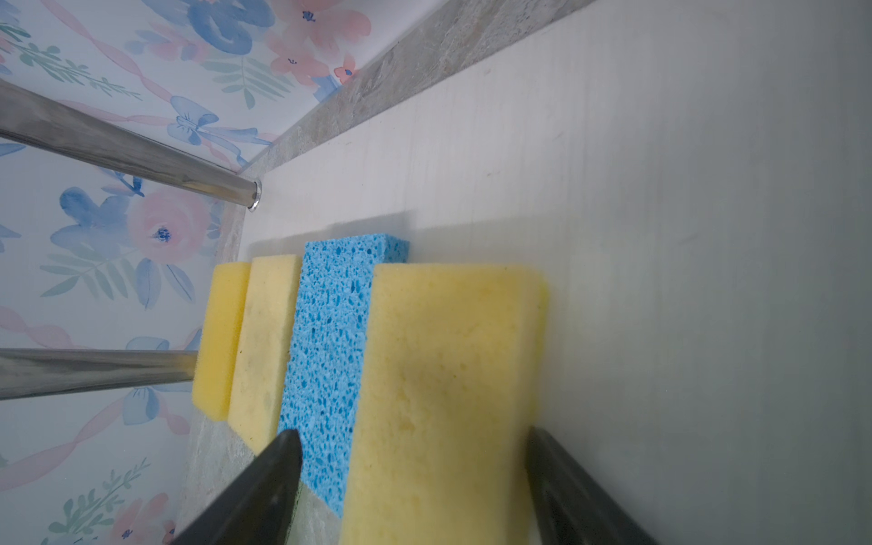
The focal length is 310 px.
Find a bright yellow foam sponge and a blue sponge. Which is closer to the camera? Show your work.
Bright yellow foam sponge: pixel (216, 358), depth ≈ 24.2 cm
Blue sponge: pixel (325, 368), depth ≈ 15.8 cm
Comparison: 15.8 < 24.2
Closer: blue sponge
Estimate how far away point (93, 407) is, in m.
0.505
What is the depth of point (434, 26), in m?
0.269
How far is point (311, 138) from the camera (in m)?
0.394
